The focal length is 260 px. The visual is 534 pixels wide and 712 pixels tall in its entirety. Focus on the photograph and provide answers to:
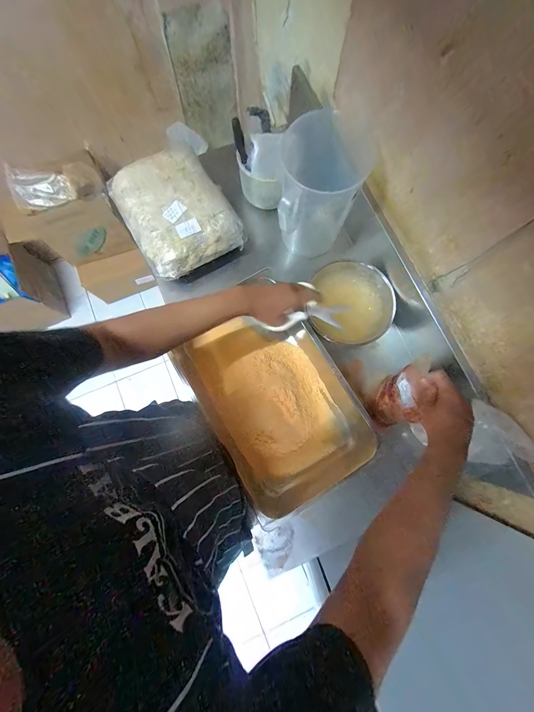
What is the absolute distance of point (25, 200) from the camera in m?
1.173

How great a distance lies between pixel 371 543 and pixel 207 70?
159.8cm

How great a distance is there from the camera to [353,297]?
0.722 meters

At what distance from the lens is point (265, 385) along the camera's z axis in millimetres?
633

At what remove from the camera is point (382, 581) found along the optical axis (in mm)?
328

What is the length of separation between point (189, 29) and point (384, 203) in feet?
3.291

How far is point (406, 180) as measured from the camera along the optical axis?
556mm

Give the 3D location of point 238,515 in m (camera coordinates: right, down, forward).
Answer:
(-0.048, 0.271, 0.447)

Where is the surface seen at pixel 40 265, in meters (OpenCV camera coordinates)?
(-1.289, -0.517, 1.500)

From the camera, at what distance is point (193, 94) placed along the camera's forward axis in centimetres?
112.2

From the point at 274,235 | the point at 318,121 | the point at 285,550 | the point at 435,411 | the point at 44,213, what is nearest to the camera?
the point at 435,411

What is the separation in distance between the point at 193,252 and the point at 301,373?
433 millimetres

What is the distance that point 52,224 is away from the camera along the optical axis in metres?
1.176

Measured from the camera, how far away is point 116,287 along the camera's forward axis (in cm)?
160.3

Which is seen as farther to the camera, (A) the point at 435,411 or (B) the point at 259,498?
(B) the point at 259,498

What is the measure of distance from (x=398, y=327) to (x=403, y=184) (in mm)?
323

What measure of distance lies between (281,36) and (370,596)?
1283 millimetres

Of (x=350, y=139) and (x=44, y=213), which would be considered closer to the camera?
(x=350, y=139)

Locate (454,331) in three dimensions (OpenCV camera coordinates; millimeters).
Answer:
(412, -53, 578)

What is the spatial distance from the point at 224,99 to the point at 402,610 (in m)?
1.717

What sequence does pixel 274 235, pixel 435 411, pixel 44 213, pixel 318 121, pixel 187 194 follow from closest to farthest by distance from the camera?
pixel 435 411 < pixel 318 121 < pixel 187 194 < pixel 274 235 < pixel 44 213

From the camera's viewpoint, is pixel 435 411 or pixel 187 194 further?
pixel 187 194

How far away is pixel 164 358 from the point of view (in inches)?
61.82
